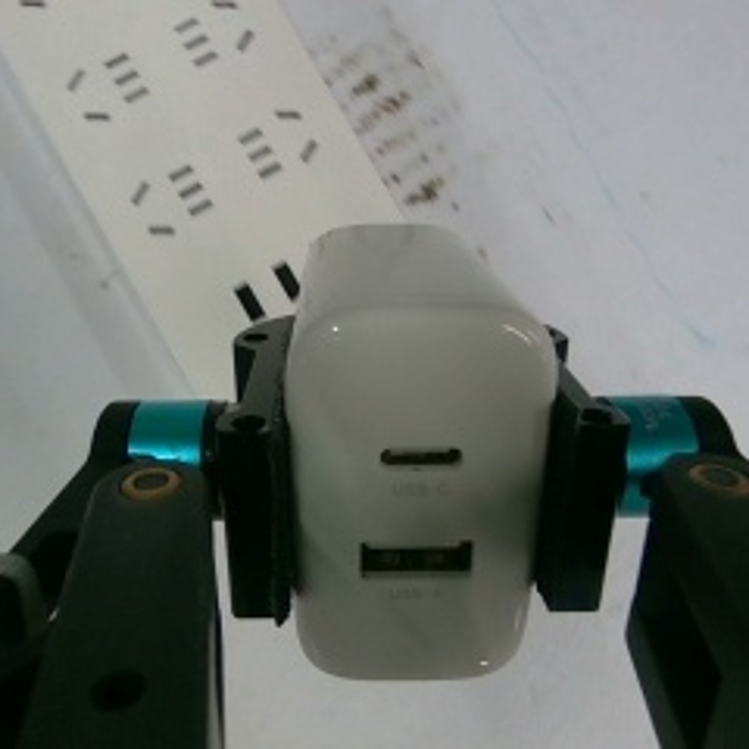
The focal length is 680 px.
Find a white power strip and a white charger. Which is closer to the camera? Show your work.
White power strip: pixel (173, 88), depth ≈ 21.6 cm
White charger: pixel (422, 360), depth ≈ 8.0 cm
Comparison: 8.0 < 21.6
Closer to the camera: white charger
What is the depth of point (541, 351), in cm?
8.0
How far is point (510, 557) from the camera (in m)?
0.09
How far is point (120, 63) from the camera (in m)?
0.21
